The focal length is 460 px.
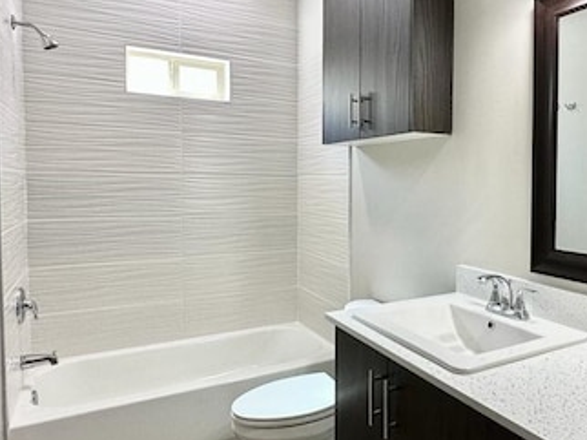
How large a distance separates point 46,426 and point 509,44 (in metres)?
2.40

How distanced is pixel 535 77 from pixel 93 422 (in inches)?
90.0

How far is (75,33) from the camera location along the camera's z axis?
9.09ft

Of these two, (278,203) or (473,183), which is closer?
(473,183)

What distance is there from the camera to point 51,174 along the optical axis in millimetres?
2784

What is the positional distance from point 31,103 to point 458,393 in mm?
2603

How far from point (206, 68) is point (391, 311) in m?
2.16

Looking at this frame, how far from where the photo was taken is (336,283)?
2765 millimetres

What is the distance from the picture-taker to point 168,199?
118 inches

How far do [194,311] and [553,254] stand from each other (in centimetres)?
230

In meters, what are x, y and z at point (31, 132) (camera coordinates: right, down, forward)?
(-1.29, -0.47, 2.73)

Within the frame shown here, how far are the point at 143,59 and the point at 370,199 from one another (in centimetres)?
164

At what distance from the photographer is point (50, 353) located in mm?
2868

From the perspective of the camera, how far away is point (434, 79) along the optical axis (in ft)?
5.49

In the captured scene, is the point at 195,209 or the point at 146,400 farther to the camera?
the point at 195,209

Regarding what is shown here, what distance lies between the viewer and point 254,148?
10.3 feet

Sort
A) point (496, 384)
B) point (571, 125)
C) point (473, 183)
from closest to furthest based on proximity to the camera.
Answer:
point (496, 384)
point (571, 125)
point (473, 183)

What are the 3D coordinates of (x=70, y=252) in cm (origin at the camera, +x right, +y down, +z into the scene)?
(-115, 17, 285)

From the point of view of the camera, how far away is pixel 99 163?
113 inches

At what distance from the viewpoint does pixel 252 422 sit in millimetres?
1880

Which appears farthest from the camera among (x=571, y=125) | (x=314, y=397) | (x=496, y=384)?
(x=314, y=397)

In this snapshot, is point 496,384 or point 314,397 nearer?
point 496,384

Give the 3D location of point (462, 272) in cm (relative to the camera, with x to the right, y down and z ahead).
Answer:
(67, 21, 170)
